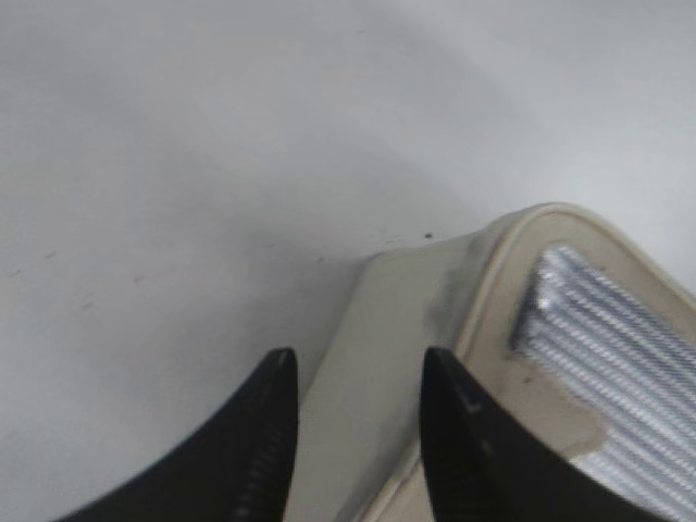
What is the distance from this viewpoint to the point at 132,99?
28.5cm

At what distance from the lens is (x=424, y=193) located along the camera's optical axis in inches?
12.59

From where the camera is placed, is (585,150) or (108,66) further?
(585,150)

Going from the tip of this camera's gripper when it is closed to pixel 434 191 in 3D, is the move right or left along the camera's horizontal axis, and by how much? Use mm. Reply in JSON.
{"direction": "right", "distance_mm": 49}

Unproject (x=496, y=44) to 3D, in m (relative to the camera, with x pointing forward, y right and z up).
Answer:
(0.341, 0.094, 0.126)

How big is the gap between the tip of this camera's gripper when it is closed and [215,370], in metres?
0.18

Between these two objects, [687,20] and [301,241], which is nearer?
[301,241]

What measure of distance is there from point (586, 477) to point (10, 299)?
0.28m

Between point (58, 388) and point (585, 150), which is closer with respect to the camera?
point (58, 388)

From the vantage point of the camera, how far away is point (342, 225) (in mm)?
306

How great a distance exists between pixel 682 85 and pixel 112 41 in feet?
1.20

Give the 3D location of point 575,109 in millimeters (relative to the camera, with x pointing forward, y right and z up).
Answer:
(351, 148, 87)

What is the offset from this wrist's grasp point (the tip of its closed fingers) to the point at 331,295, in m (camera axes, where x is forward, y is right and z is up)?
(0.181, -0.012, 0.006)

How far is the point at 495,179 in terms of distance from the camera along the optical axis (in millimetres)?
332

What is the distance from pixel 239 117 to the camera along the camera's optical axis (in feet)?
0.98

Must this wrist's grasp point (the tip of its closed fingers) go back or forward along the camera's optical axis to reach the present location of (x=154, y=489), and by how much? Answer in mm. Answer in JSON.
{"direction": "back", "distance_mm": 52}

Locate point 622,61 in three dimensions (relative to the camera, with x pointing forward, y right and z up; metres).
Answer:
(0.363, 0.185, 0.122)

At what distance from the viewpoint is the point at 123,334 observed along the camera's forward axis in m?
0.27

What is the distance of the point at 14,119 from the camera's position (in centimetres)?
27.1

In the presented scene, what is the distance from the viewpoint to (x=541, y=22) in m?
0.35

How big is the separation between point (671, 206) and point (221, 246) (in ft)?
0.97

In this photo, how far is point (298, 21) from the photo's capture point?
0.31 metres

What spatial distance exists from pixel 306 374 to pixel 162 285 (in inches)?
3.54

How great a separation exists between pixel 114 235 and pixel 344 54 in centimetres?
16.4

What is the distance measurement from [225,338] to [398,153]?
145mm
